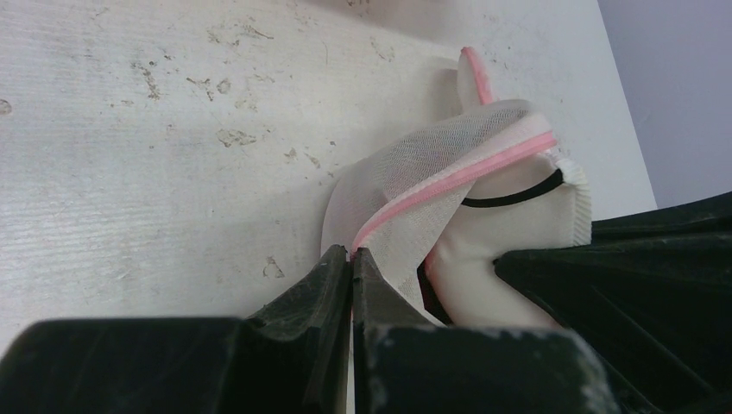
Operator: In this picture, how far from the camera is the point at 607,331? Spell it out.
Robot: one hundred forty-five millimetres
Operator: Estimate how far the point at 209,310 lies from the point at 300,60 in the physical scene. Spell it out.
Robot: one hundred seventy-one millimetres
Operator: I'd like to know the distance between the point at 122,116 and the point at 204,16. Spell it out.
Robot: eighty-one millimetres
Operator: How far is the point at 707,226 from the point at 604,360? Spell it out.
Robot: sixty-two millimetres
